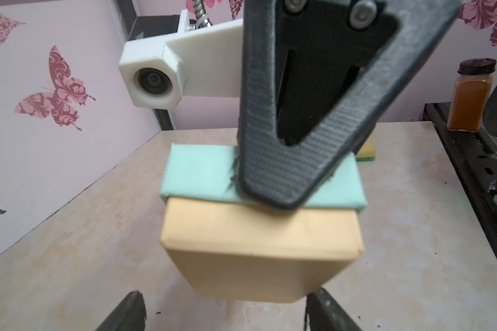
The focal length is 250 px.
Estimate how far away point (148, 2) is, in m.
0.698
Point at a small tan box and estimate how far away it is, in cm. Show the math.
Location: (245, 251)
Edge pixels: (162, 245), (357, 258)
Size in pixels = √((357 - 162)² + (258 - 245)²) = 195 px
Physical size ≈ 4.6 cm
Depth = focal length × physical size / size in pixels = 250 × 4.6 / 195 = 5.9 cm
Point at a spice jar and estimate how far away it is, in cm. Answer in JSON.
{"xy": [473, 85], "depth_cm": 42.7}
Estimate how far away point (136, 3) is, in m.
0.714
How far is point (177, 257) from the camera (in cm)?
6.5
